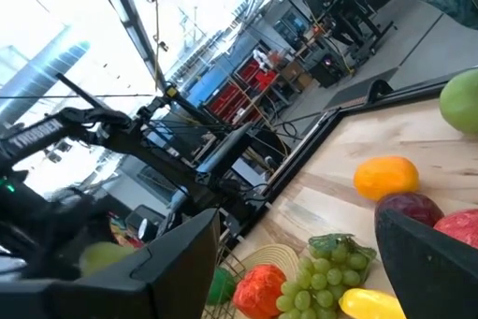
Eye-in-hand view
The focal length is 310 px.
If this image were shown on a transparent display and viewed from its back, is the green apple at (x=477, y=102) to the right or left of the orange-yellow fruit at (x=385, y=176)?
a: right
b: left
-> b
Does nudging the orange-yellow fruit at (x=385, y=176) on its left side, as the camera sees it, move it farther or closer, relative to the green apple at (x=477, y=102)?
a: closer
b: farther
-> a
